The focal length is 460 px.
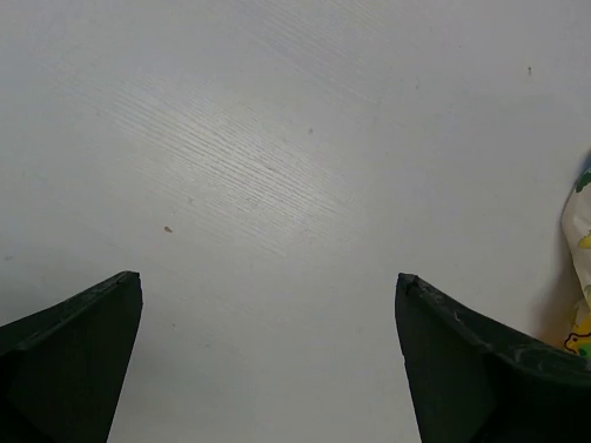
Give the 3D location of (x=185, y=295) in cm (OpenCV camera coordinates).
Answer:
(-9.2, 6.2, 38.1)

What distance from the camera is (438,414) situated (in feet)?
0.352

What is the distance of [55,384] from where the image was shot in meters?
0.094

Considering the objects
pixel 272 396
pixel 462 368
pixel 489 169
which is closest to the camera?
pixel 462 368

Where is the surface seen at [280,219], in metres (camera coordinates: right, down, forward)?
(-0.014, -0.002, 0.407)

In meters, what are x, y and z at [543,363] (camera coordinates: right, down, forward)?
(0.041, 0.023, 0.076)

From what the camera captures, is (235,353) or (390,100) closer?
(235,353)

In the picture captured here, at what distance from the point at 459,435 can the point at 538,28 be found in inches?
20.76

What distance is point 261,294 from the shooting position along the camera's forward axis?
402 mm

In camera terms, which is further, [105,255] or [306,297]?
[306,297]

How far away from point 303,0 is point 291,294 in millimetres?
262

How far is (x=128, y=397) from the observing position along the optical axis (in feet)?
1.200

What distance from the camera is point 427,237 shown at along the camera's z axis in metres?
0.455

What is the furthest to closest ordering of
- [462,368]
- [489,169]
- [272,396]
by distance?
1. [489,169]
2. [272,396]
3. [462,368]

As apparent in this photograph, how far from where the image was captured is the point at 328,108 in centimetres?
42.2

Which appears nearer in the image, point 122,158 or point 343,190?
point 122,158

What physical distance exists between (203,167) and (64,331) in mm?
299

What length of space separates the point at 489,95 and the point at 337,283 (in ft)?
0.825

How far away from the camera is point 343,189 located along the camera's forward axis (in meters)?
0.427

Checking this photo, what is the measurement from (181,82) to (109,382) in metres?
0.306

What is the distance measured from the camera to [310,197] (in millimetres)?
417

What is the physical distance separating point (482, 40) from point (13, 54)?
0.429m

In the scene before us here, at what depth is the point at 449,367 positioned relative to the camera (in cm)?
10.0
